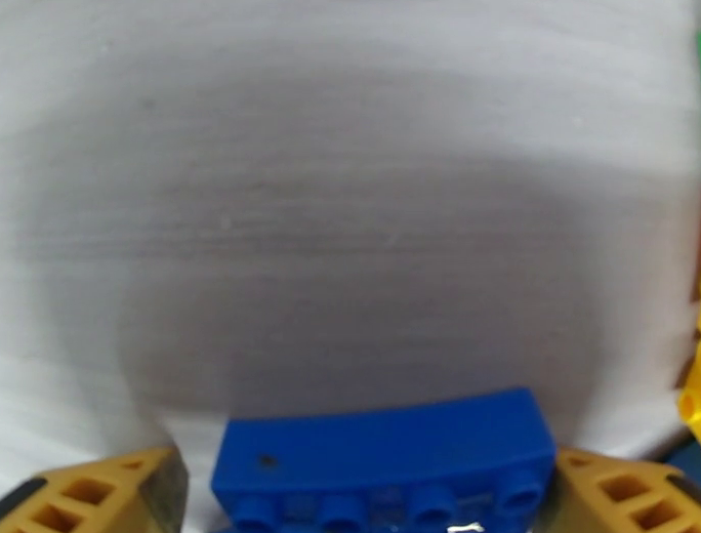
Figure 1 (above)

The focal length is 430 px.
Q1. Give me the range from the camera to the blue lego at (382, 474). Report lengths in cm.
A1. 6.6

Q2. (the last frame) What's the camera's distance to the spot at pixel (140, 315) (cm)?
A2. 7.4

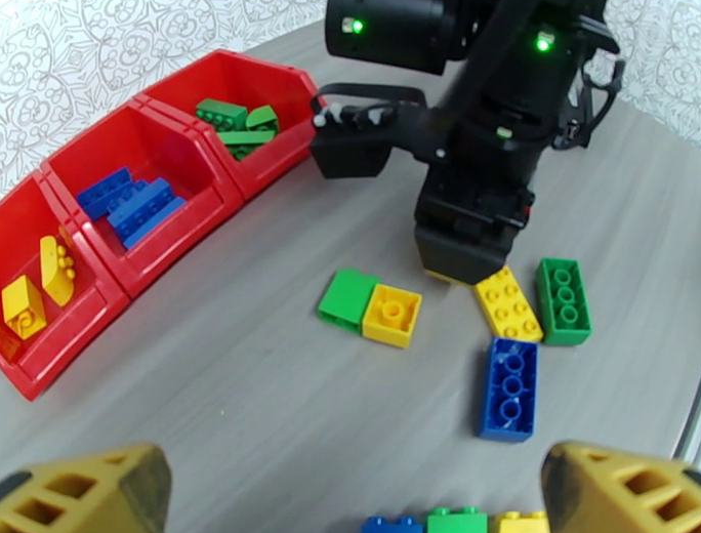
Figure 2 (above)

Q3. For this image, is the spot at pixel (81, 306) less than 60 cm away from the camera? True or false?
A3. True.

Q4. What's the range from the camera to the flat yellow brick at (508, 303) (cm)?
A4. 29.2

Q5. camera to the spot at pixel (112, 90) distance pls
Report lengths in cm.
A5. 48.7

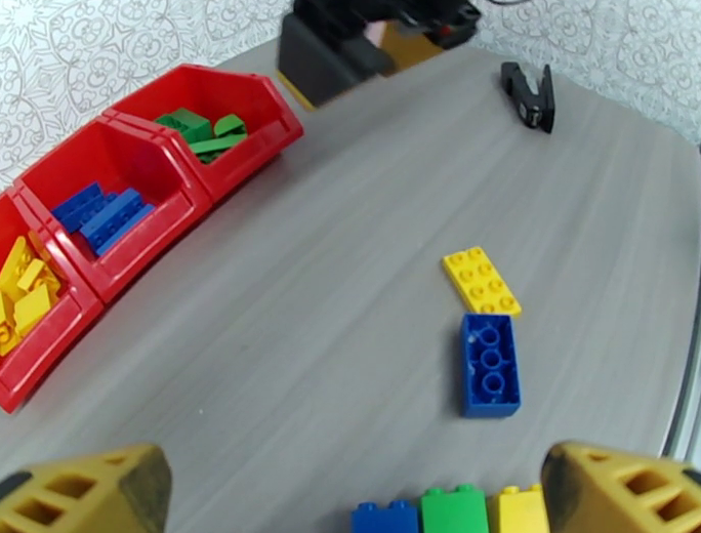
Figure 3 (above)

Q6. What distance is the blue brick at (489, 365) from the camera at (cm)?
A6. 25.1

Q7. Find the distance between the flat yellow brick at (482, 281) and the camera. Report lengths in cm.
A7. 29.5

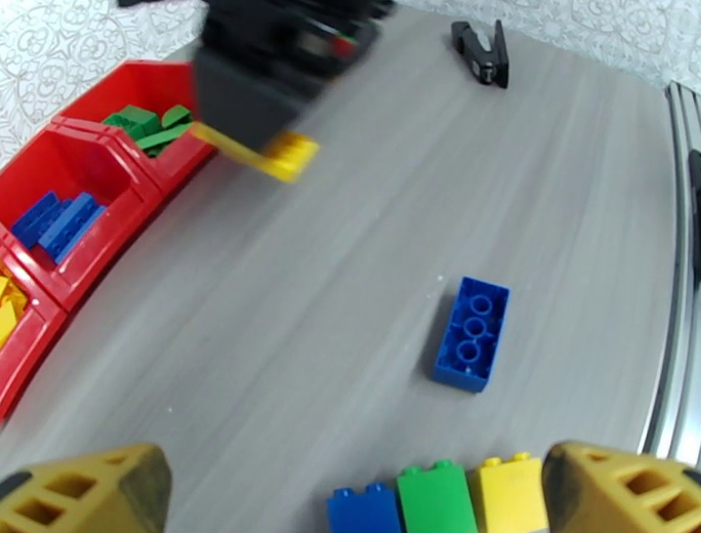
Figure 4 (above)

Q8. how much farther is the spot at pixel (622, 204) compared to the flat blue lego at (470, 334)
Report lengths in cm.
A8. 8.1

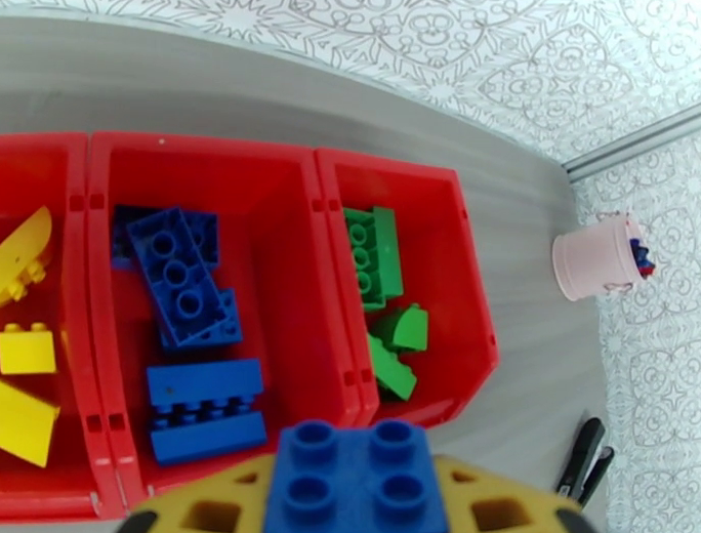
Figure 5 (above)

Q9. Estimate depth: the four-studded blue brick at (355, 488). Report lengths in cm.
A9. 6.6

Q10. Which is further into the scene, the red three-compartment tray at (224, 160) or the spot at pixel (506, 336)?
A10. spot at pixel (506, 336)

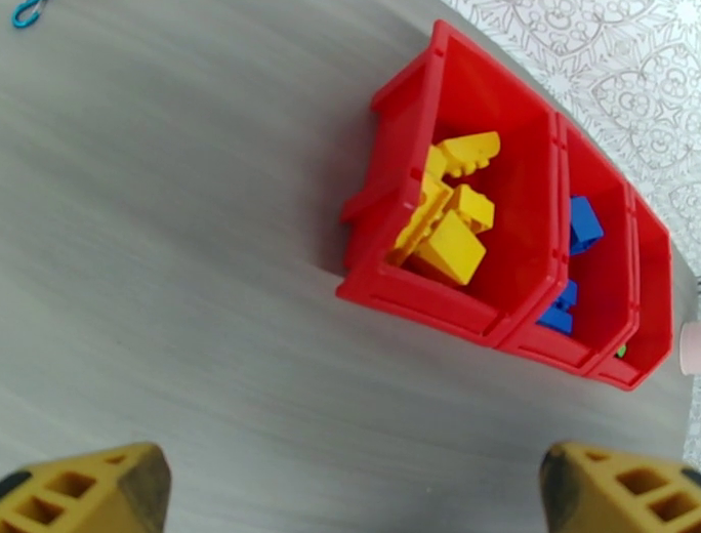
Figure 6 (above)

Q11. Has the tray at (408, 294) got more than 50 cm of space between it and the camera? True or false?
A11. False.

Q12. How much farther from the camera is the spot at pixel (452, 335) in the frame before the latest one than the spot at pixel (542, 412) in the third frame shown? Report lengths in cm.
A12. 5.8

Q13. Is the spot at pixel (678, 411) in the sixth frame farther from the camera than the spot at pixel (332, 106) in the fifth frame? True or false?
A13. True.

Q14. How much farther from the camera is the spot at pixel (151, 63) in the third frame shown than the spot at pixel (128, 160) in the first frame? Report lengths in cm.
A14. 47.0

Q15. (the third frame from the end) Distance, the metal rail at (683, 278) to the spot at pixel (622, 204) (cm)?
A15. 8.8

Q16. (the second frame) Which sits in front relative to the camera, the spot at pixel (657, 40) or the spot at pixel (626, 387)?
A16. spot at pixel (626, 387)

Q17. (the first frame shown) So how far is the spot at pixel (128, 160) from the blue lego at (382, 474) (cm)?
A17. 6.7

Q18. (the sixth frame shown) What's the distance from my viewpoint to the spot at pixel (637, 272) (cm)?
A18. 30.7

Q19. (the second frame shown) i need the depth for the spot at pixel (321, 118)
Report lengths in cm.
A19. 28.3

